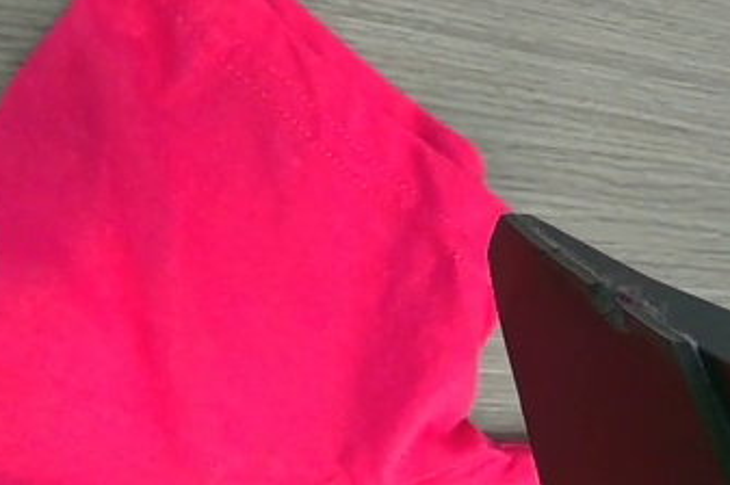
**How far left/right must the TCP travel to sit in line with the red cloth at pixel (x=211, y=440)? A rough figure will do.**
1 centimeter to the left

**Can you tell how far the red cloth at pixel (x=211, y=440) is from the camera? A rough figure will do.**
approx. 22 centimeters

